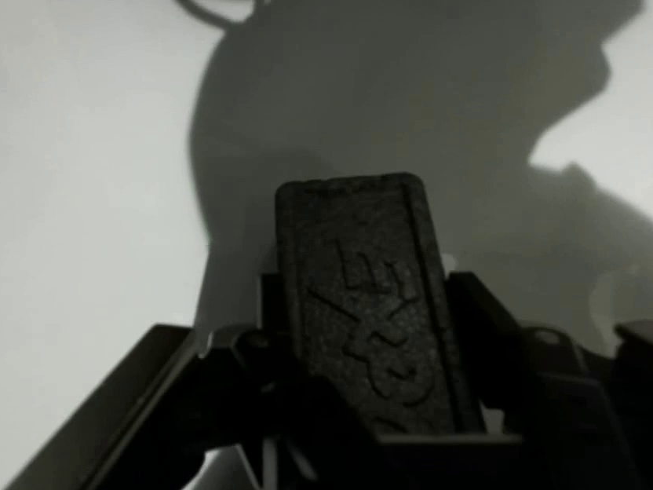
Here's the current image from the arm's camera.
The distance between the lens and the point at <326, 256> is 0.159 m.
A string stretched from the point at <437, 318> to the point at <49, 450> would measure 0.096 m.
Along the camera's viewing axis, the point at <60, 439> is 0.089 m out.
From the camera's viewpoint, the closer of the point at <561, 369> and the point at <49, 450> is the point at <49, 450>.
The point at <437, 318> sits 0.150 m from the camera.
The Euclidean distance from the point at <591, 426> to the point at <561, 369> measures 0.022 m.
